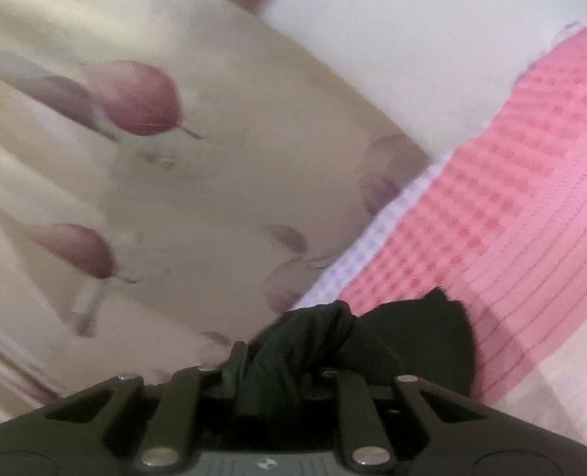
[INFO] the surface at (189, 442) ↔ the surface at (382, 256) distance: 16.9 inches
[INFO] sensor-to-surface at (189, 442) distance: 2.3 inches
[INFO] viewer distance to the surface at (13, 365): 27.2 inches
[INFO] the surface at (240, 133) ↔ the surface at (36, 105) distance: 12.8 inches
[INFO] dist the surface at (243, 222) to the surface at (13, 365): 30.2 inches
[INFO] the surface at (382, 256) depth: 18.2 inches
